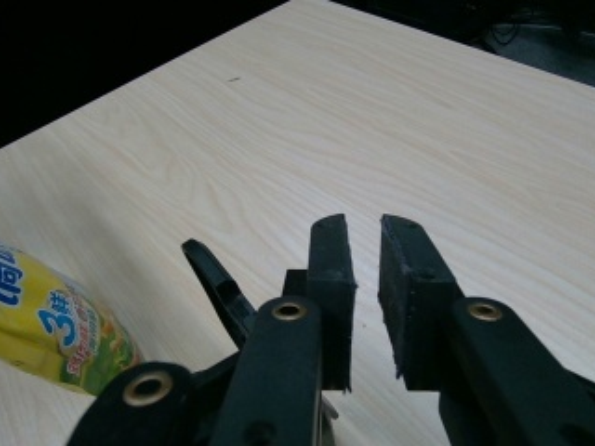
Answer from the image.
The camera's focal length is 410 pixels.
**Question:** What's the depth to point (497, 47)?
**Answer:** Approx. 153.4cm

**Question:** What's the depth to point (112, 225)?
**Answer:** Approx. 36.5cm

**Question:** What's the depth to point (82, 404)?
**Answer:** Approx. 26.8cm

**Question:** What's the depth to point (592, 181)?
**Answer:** Approx. 31.2cm

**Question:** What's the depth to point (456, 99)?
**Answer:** Approx. 40.4cm

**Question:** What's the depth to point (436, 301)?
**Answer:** Approx. 7.2cm

